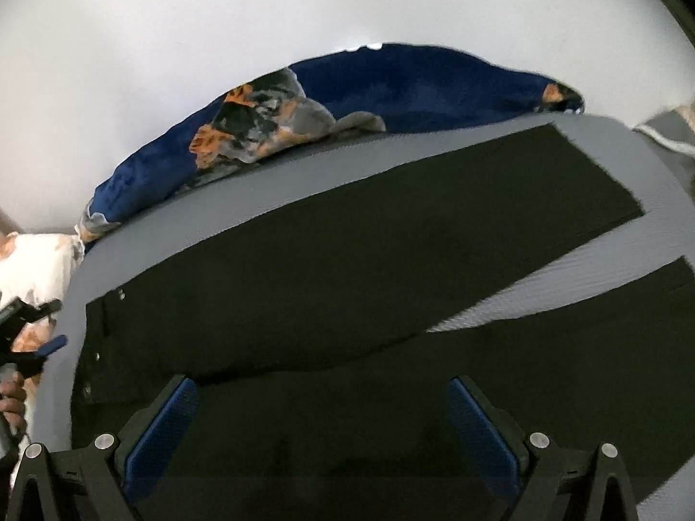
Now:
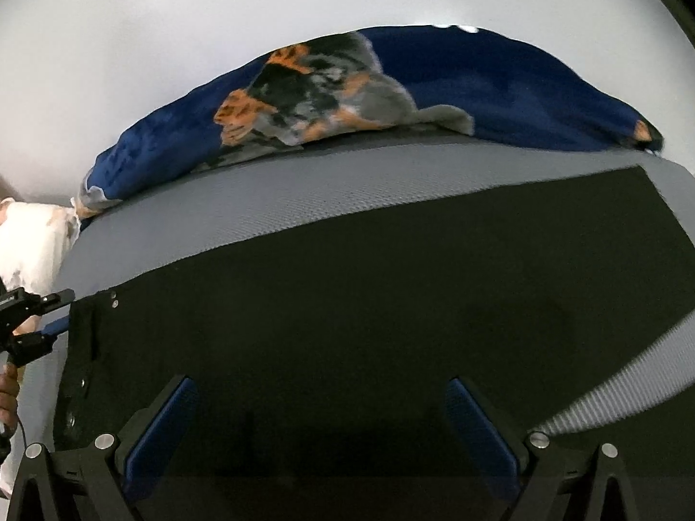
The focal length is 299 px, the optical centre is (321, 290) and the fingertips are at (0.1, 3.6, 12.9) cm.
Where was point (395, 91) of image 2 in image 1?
[317, 110]
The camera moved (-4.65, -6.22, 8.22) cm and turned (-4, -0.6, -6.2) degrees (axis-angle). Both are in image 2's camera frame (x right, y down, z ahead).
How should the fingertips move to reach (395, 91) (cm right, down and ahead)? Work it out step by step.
Match in image 1: (317, 110)
Lens distortion: too large to triangulate
Depth by eye ≈ 23.7 cm
Right of the camera ≈ 7.2 cm
Down from the camera ≈ -19.3 cm
Offset = (right, down, depth) - fingertips = (7.2, -19.3, 23.7) - (0.1, 3.6, 12.9) = (7.1, -22.9, 10.8) cm
Between the fingers? no
